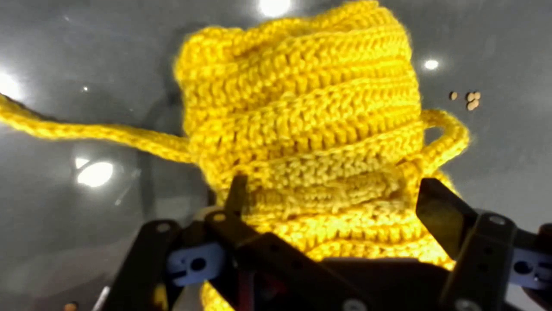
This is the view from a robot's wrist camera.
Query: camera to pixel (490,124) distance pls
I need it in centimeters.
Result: It's roughly 24.5 centimetres from the lens.
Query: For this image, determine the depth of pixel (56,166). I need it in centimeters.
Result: It's 15.7 centimetres away.
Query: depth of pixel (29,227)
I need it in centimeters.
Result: Close to 15.8 centimetres.
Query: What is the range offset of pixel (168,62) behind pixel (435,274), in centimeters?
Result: Roughly 7.5 centimetres.
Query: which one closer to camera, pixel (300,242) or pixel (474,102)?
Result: Going with pixel (300,242).
